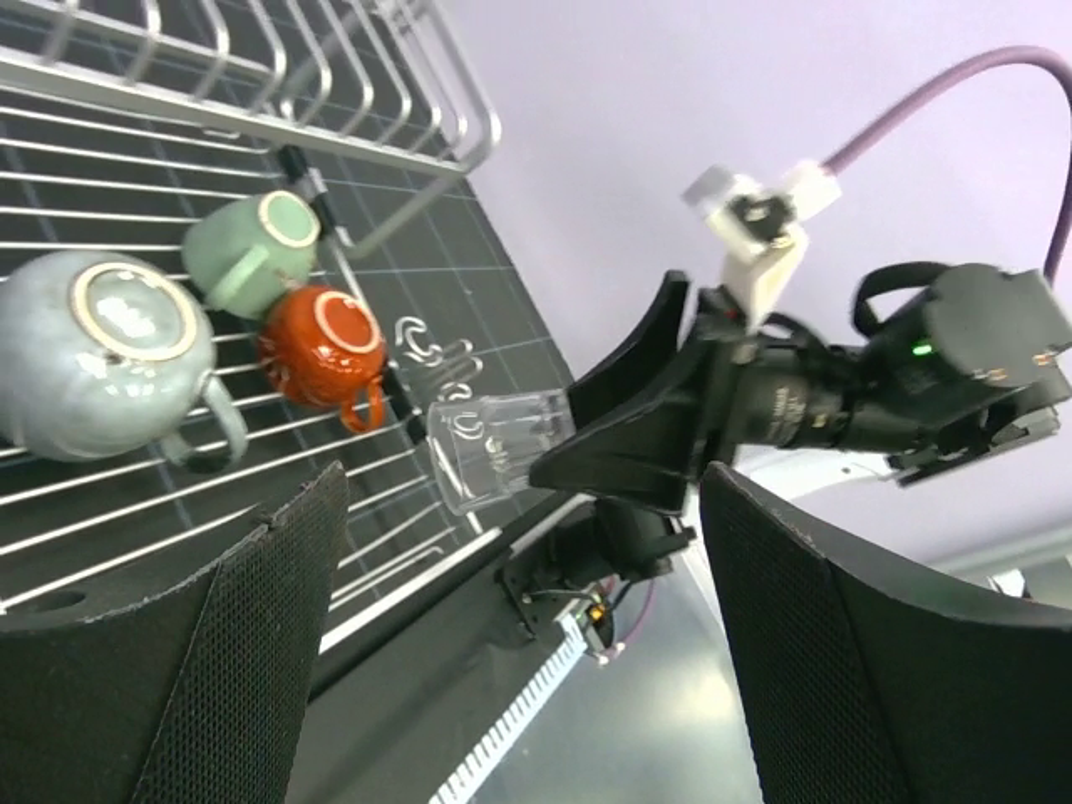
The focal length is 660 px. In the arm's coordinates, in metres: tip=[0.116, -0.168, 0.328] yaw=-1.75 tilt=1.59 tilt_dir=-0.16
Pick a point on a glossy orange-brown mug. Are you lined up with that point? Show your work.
Glossy orange-brown mug: at (322, 347)
Where the gripper would land if lowered vertically: (39, 745)
Offset right in the picture ≈ 0.036 m
Offset up in the picture ≈ 0.231 m
Picture right, in the arm's axes = (cos(yaw), sin(yaw)) = (cos(-1.75), sin(-1.75)) = (-0.178, -0.984)
Picture up, in the arm's axes = (-sin(yaw), cos(yaw)) = (0.984, -0.178)
Move = offset right × picture right + offset up × picture up = 0.036 × (-0.178, -0.984) + 0.231 × (0.984, -0.178) = (0.221, -0.077) m
Goal = tip + move = (0.116, -0.168) + (0.221, -0.077) = (0.337, -0.245) m
Length of the move = √(0.221² + (-0.077)²) = 0.234 m
Lined up (within 0.02 m)? 0.234 ≥ 0.02, so no
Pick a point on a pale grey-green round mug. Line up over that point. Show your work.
Pale grey-green round mug: at (106, 342)
Where the gripper would land if lowered vertically: (39, 745)
Offset right in the picture ≈ -0.073 m (as if seen from straight overhead; perspective puts the point's pixel right of the landing spot)
Offset up in the picture ≈ 0.126 m
Picture right, in the arm's axes = (cos(yaw), sin(yaw)) = (cos(-1.75), sin(-1.75)) = (-0.178, -0.984)
Picture up, in the arm's axes = (-sin(yaw), cos(yaw)) = (0.984, -0.178)
Move = offset right × picture right + offset up × picture up = -0.073 × (-0.178, -0.984) + 0.126 × (0.984, -0.178) = (0.137, 0.049) m
Goal = tip + move = (0.116, -0.168) + (0.137, 0.049) = (0.253, -0.119) m
Length of the move = √(0.137² + 0.049²) = 0.145 m
Lined up to begin with (within 0.02 m)? 0.145 ≥ 0.02, so no
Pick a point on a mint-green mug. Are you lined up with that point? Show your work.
Mint-green mug: at (252, 250)
Where the gripper would land if lowered vertically: (39, 745)
Offset right in the picture ≈ -0.026 m (as if seen from straight overhead; perspective puts the point's pixel right of the landing spot)
Offset up in the picture ≈ 0.280 m
Picture right, in the arm's axes = (cos(yaw), sin(yaw)) = (cos(-1.75), sin(-1.75)) = (-0.178, -0.984)
Picture up, in the arm's axes = (-sin(yaw), cos(yaw)) = (0.984, -0.178)
Move = offset right × picture right + offset up × picture up = -0.026 × (-0.178, -0.984) + 0.280 × (0.984, -0.178) = (0.280, -0.024) m
Goal = tip + move = (0.116, -0.168) + (0.280, -0.024) = (0.396, -0.192) m
Length of the move = √(0.280² + (-0.024)²) = 0.281 m
Lined up (within 0.02 m)? 0.281 ≥ 0.02, so no
